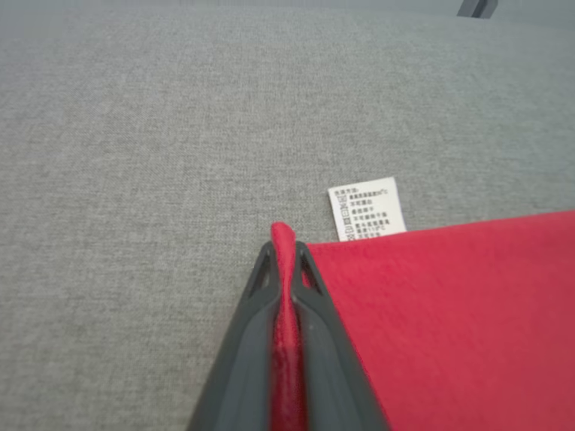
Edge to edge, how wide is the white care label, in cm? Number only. 2.7
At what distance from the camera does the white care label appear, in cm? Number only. 11.4
